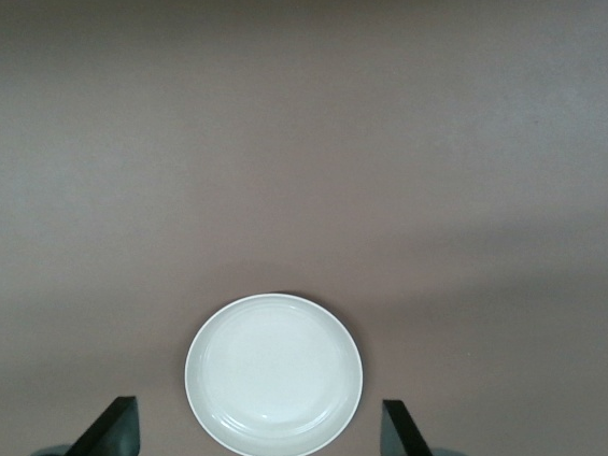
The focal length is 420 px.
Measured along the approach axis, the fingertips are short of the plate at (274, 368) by 30.4 centimetres.
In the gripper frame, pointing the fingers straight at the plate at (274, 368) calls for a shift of 0.5 centimetres to the left and 10.3 centimetres down.
